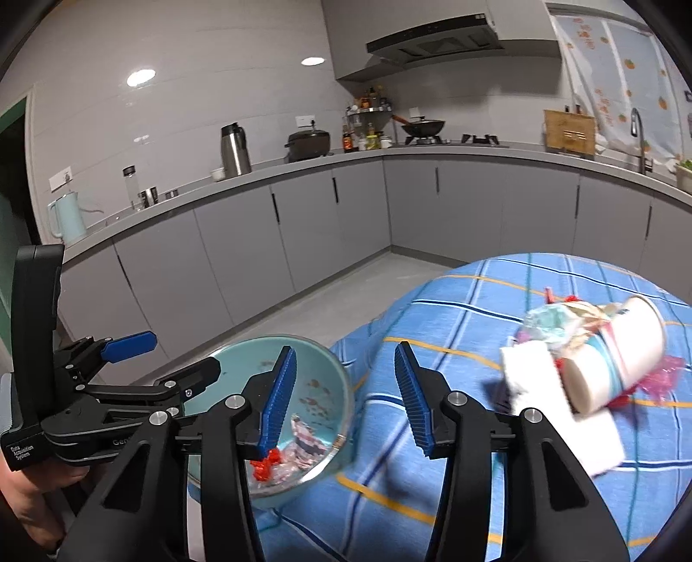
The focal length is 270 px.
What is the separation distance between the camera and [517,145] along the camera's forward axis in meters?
1.318

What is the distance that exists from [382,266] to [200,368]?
1710 millimetres

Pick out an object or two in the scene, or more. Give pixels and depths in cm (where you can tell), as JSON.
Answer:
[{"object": "white tissue pack", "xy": [536, 381], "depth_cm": 14.6}, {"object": "kettle", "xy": [236, 149], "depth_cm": 103.5}, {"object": "paper cup", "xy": [614, 368]}, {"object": "bowl", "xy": [316, 368], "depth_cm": 33.1}]

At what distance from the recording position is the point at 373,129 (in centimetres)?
203.2

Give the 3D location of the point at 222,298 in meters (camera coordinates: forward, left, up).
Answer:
(1.189, 0.575, -0.072)

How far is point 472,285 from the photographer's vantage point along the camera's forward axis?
0.341 metres

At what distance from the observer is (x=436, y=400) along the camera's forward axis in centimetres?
8.0

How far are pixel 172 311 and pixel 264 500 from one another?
1.120 meters

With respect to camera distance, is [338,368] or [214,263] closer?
[338,368]

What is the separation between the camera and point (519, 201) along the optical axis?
3.614ft

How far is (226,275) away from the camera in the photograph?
1174 millimetres

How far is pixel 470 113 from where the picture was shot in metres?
1.485

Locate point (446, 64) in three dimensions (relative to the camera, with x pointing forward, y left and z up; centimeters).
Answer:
(139.3, -78.7, 165.2)

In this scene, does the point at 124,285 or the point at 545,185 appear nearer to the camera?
the point at 124,285

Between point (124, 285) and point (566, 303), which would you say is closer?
point (566, 303)

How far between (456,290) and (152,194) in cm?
132.1

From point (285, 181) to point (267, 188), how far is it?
0.346 ft

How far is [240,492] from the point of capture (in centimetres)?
4.4
